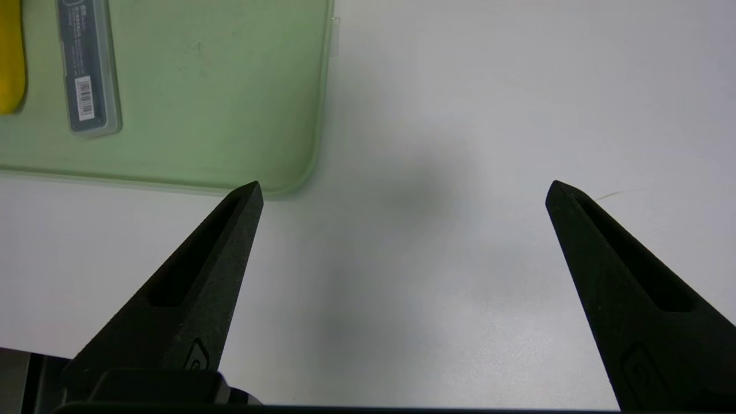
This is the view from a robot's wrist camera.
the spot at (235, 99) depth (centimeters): 28.4
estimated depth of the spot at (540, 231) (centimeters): 25.1
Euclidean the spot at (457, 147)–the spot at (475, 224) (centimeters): 5.5
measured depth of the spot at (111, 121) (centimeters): 28.7
